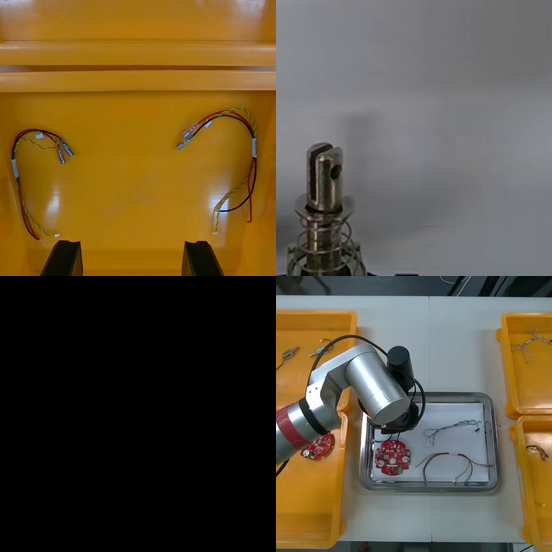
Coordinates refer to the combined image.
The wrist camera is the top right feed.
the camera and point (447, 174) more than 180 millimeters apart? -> no
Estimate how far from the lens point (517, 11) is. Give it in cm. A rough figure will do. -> about 10 centimeters
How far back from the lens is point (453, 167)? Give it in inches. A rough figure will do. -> about 4 inches
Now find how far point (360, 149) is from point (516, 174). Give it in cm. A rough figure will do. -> about 3 centimeters
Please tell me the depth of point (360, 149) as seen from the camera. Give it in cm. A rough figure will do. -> about 11 centimeters
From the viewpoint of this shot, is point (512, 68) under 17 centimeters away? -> yes
